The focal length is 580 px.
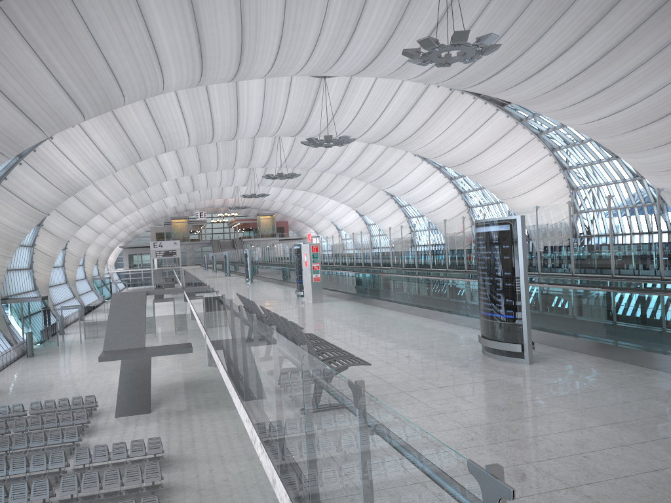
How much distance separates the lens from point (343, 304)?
1658 cm

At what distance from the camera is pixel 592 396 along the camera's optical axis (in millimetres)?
5701

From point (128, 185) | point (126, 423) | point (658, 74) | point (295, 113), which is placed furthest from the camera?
point (128, 185)

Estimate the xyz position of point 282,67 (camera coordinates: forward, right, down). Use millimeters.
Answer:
(31762, -2883, -10047)

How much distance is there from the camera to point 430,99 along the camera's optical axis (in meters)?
46.2

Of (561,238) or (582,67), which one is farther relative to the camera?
(582,67)

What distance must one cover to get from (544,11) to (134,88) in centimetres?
2064

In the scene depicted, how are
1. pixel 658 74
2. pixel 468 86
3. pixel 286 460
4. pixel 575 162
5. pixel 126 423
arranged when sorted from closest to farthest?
pixel 286 460, pixel 126 423, pixel 658 74, pixel 468 86, pixel 575 162

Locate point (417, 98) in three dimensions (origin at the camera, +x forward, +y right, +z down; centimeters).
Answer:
(4603, 646, -1212)

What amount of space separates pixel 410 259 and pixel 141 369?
55.7 feet

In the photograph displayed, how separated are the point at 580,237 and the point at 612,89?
27951 millimetres

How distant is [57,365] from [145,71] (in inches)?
850

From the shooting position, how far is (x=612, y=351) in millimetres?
7290

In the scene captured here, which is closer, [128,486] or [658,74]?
[128,486]

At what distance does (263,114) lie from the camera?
45.5 m

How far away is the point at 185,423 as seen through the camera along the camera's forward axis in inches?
912

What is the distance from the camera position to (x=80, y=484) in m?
16.0

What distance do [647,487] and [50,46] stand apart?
2570cm

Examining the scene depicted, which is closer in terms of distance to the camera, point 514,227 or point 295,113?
point 514,227

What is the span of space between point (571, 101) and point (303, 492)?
37.2m

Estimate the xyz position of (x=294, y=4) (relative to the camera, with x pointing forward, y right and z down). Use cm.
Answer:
(2611, -184, -1108)

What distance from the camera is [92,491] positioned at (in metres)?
16.8

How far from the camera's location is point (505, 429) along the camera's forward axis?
485cm
